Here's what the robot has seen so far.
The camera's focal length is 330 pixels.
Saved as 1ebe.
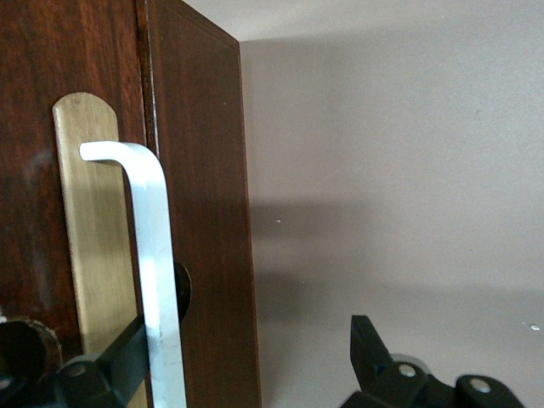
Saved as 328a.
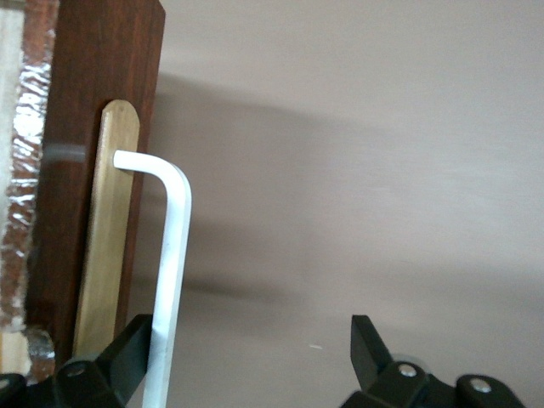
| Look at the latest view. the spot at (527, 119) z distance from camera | 26.6 centimetres |
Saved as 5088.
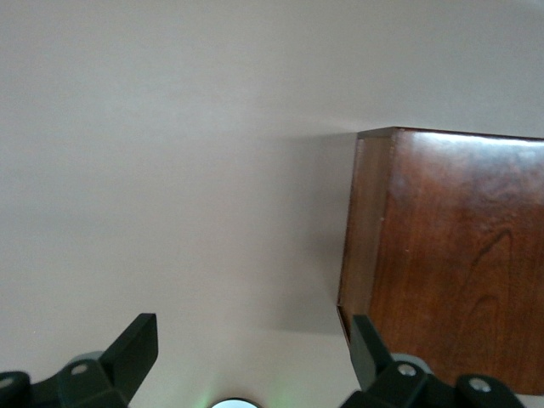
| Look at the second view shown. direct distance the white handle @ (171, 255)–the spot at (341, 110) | 20.1 centimetres |
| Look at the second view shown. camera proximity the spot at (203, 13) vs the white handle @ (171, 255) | the white handle @ (171, 255) |
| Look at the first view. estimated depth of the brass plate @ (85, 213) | 13.4 centimetres |
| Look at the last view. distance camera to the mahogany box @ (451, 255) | 41.7 centimetres |
